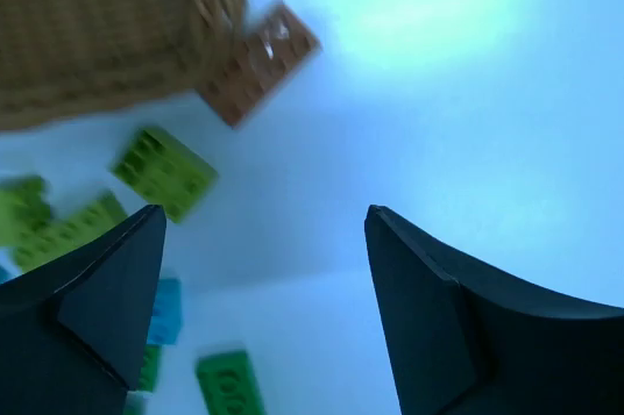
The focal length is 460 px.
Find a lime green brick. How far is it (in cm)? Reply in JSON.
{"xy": [61, 237], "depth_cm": 24.5}
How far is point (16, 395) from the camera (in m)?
0.06
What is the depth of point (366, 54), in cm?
23.5
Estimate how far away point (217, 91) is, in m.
0.24
